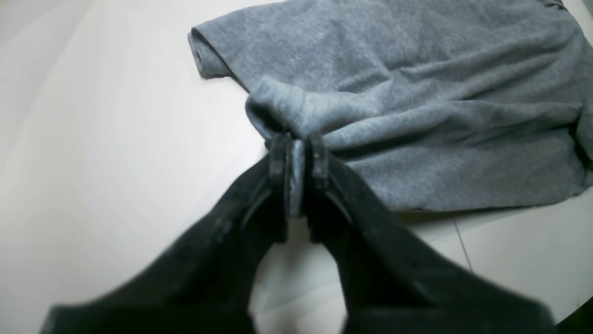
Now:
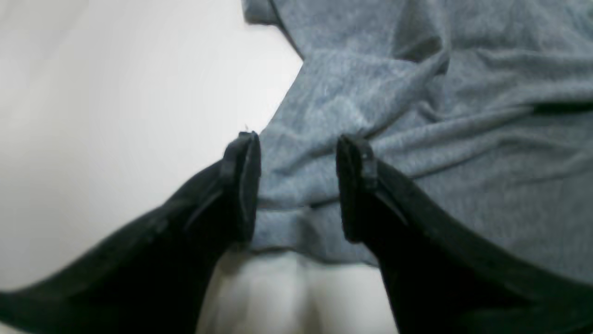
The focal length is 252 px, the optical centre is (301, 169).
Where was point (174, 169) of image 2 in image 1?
[158, 219]
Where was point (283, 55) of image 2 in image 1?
[241, 98]
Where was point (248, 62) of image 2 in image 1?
[210, 109]
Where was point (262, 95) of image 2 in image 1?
[228, 137]
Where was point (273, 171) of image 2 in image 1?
hidden
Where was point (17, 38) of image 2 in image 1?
out of view
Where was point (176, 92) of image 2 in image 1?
[148, 147]
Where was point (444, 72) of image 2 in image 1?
[378, 94]
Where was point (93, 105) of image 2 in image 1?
[68, 172]
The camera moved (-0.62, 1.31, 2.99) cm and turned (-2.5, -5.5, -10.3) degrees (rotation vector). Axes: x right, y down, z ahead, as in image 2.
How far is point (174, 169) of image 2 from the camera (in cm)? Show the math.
In image 1: (158, 219)
Lens distortion: small
With the camera's turn undone = (158, 219) rotated by (2.5, 5.5, 10.3) degrees = (184, 183)
Disparity in y = 183 - 169 = 14 px
Pixels from centre = 183 - 169 = 14 px
Depth = (focal length × move down - pixels from centre × move ahead) / disparity = (252 × 1.31 - 14 × 2.99) / 14 = (330.12 - 41.86) / 14 = 288.26 / 14 = 20.6 cm
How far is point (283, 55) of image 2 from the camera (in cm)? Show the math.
In image 1: (241, 98)
Lens distortion: small
With the camera's turn undone = (241, 98) rotated by (2.5, 5.5, 10.3) degrees = (280, 80)
Disparity in y = 80 - 55 = 25 px
Pixels from centre = 80 - 169 = -89 px
Depth = (focal length × move down - pixels from centre × move ahead) / disparity = (252 × 1.31 - (-89) × 2.99) / 25 = (330.12 - (-266.11)) / 25 = 596.23 / 25 = 23.8 cm
